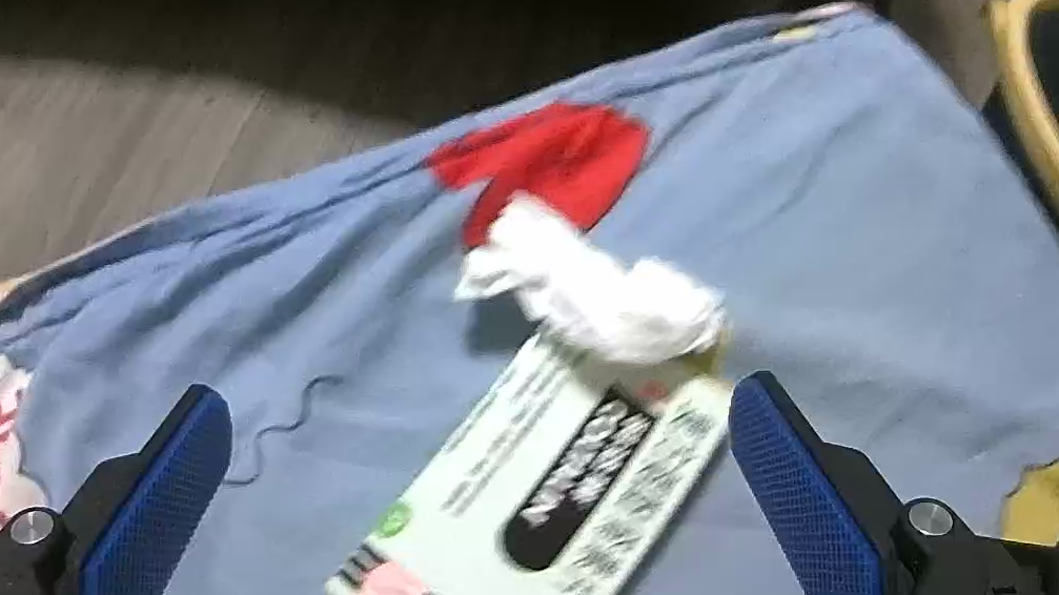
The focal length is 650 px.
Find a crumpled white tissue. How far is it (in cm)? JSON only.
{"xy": [588, 288], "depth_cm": 19.3}
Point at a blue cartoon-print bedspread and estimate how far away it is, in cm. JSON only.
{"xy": [294, 313], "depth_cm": 23.2}
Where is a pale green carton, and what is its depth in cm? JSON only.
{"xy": [536, 525], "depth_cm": 17.7}
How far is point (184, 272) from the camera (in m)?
0.23
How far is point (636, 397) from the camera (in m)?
0.20
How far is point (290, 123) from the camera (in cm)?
60.1
